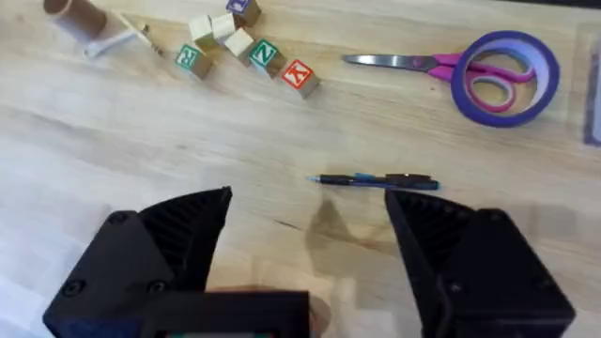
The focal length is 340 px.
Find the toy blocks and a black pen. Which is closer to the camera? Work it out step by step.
Toy blocks: pixel (243, 42), depth ≈ 43.4 cm
Black pen: pixel (377, 180), depth ≈ 38.3 cm
Comparison: 38.3 < 43.4
Closer to the camera: black pen
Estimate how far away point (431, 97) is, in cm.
39.5
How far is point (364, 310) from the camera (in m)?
0.362
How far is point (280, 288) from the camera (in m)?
0.387
